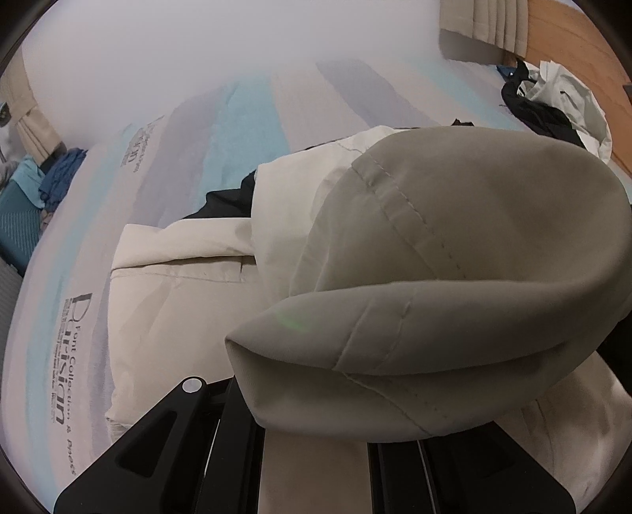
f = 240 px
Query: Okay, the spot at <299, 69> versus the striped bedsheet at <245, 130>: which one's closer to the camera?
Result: the striped bedsheet at <245, 130>
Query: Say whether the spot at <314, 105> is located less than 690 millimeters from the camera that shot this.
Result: yes
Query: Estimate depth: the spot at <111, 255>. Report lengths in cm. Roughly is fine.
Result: about 27 centimeters
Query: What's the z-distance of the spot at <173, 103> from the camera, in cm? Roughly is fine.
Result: about 58 centimeters
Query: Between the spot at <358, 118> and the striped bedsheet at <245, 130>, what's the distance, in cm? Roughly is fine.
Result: about 21 centimeters
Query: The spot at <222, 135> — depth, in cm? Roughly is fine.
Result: about 41 centimeters
